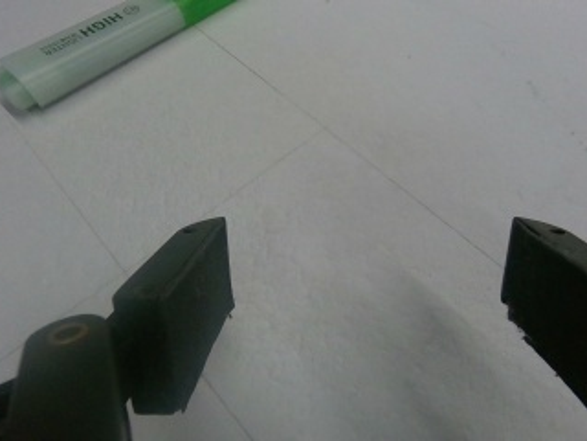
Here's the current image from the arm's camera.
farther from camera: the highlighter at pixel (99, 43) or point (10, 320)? highlighter at pixel (99, 43)
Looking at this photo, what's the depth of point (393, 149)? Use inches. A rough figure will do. 6
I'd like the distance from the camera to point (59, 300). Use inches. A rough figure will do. 5
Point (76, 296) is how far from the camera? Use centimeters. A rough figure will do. 14
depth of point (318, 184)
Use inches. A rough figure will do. 6
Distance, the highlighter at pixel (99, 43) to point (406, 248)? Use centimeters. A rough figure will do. 16
